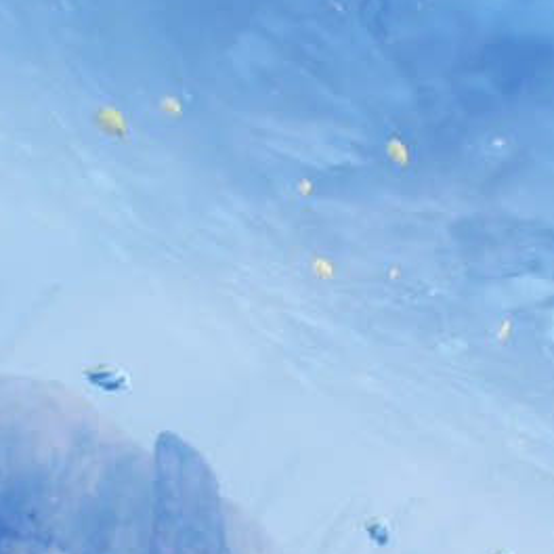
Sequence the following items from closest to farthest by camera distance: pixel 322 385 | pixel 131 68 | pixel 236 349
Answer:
pixel 131 68 → pixel 322 385 → pixel 236 349

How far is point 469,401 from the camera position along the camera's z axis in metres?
31.2

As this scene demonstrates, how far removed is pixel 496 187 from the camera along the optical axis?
15.9m

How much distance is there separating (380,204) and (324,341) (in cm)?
1834

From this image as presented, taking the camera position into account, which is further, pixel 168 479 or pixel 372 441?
pixel 372 441

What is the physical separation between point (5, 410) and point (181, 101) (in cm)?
1181

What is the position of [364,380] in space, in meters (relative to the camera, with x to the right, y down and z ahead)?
(5.33, 6.40, 39.98)

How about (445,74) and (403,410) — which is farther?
(403,410)

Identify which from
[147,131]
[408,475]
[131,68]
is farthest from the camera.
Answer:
[408,475]

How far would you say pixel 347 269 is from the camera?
2609 centimetres

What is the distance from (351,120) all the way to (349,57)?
2.22 metres

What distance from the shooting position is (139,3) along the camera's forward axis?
61.6 ft

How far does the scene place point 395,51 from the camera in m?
14.2

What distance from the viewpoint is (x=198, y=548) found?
12.4m

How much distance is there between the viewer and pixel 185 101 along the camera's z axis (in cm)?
2215

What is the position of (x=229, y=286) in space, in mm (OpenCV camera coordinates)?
(-2658, 710, 39447)

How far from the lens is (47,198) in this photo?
1911 inches

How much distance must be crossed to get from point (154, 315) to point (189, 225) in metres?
36.3

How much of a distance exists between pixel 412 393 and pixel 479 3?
26.8 metres

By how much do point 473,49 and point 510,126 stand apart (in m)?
1.95

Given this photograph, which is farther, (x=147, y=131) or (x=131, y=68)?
(x=147, y=131)

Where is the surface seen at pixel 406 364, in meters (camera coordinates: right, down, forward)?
(6.32, 4.32, 32.02)

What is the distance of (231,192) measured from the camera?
26416 mm
